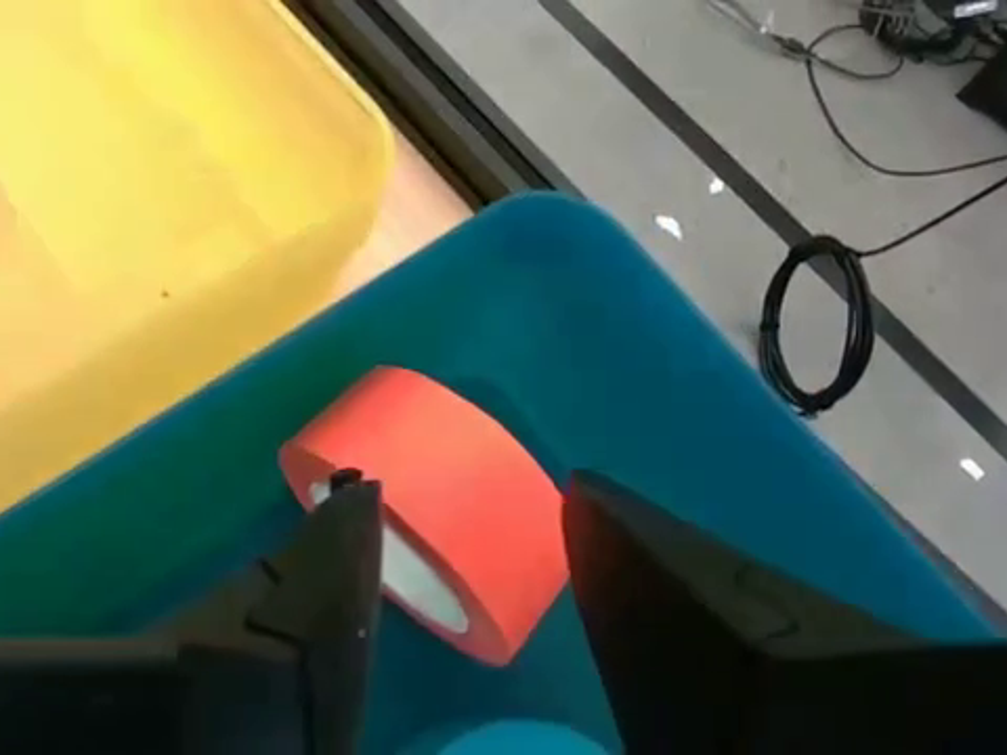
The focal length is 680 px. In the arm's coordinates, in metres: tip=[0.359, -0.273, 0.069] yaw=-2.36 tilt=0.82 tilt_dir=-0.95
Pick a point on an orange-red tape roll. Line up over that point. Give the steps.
Orange-red tape roll: pixel (435, 493)
Spot straight below the gripper: (464, 504)
Error right in the image ≈ -0.006 m
Error up in the image ≈ 0.001 m
Image right, in the arm's axes = (cos(yaw), sin(yaw)) = (cos(-2.36), sin(-2.36)) = (-0.710, -0.704)
Image up, in the arm's axes = (-sin(yaw), cos(yaw)) = (0.704, -0.710)
Move = error right × image right + error up × image up = -0.006 × (-0.710, -0.704) + 0.001 × (0.704, -0.710) = (0.005, 0.004) m
Goal = tip + move = (0.359, -0.273) + (0.005, 0.004) = (0.364, -0.269) m
Distance to move = √(0.005² + 0.004²) = 0.006 m
Lined up before the move (within 0.02 m)? 0.006 < 0.02, so yes
